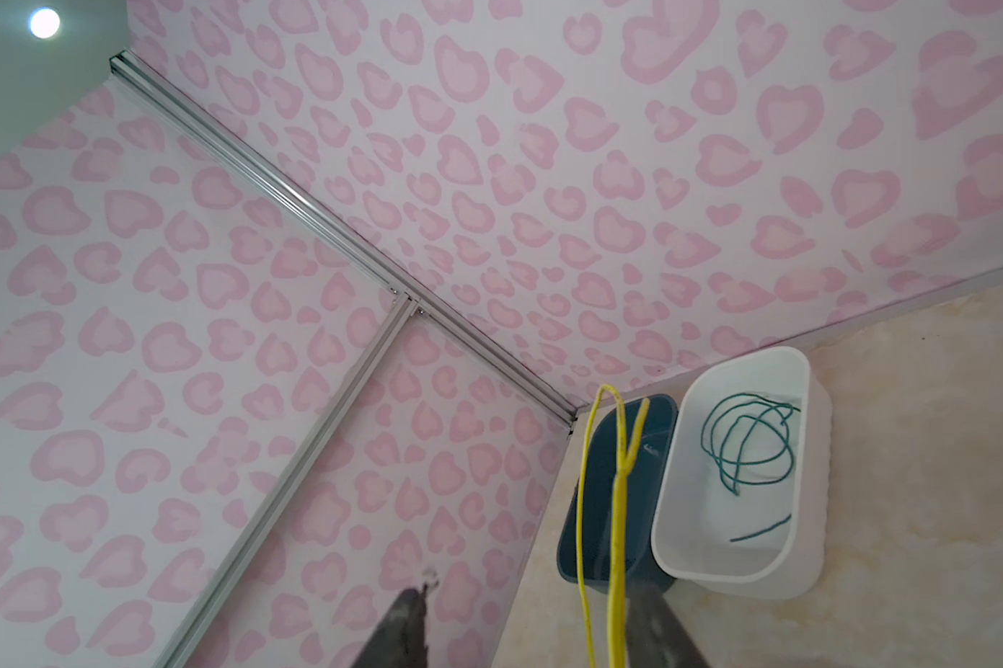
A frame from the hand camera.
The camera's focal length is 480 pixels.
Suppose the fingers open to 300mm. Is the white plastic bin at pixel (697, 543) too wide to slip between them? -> No.
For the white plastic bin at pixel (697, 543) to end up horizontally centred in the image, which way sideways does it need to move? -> Left.
